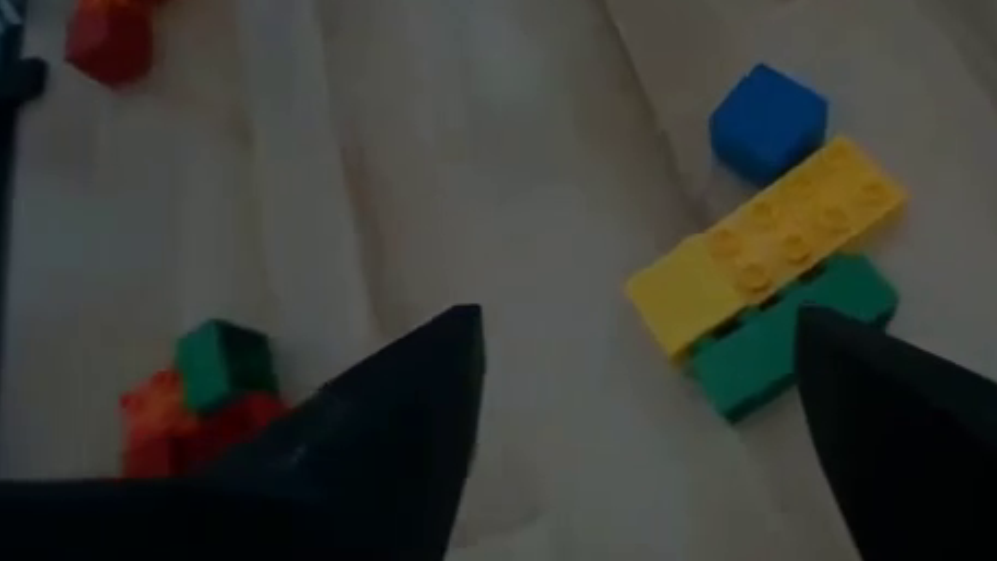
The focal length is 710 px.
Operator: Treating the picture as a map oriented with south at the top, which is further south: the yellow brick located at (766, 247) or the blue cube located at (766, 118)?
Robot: The blue cube
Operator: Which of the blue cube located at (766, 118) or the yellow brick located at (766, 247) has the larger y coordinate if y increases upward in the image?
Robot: The blue cube
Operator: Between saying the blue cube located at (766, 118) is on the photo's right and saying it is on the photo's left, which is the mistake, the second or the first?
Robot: The second
